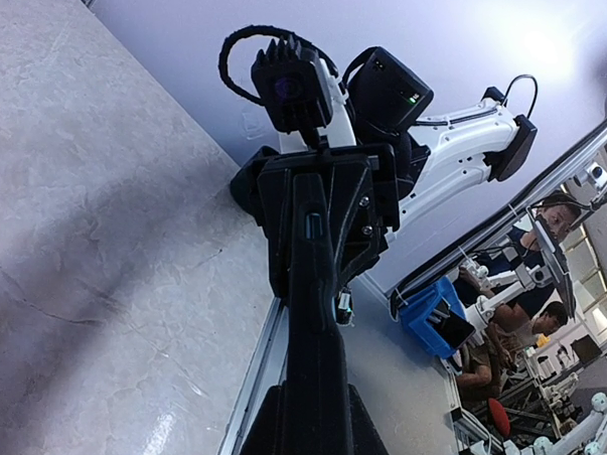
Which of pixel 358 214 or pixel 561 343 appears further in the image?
pixel 561 343

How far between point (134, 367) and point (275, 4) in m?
0.651

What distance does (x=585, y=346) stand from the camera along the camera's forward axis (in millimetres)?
2515

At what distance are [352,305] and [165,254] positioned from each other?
1.249 feet

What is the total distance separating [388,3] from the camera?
568mm

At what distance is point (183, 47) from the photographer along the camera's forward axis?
0.650 metres

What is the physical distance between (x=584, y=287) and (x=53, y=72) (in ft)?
17.146

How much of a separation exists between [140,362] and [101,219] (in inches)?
5.93

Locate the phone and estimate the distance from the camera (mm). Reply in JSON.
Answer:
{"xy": [315, 363], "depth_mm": 64}

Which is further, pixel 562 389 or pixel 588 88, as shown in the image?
pixel 562 389

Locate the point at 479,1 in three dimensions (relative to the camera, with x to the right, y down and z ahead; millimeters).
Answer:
(342, -439, 535)

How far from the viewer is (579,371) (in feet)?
7.783

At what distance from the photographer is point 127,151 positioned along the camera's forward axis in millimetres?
417

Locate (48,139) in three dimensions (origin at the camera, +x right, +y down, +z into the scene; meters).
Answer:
(-0.281, -0.096, 0.314)

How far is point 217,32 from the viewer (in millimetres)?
631

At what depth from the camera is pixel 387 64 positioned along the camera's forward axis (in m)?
0.252

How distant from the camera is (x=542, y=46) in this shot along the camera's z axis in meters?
0.545

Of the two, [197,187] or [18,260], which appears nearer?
[18,260]
